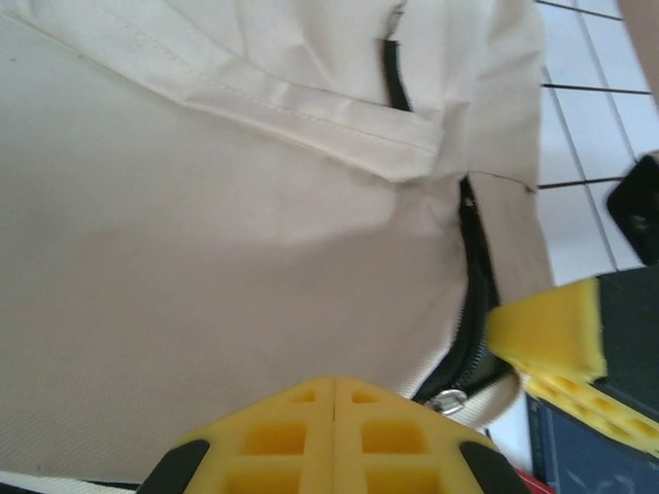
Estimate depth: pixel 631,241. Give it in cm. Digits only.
19.4

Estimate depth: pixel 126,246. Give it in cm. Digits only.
16.7

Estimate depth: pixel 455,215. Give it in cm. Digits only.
24.9

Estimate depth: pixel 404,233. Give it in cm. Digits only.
23.3

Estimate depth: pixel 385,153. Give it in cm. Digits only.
23.4

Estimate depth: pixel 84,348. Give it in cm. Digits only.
14.7

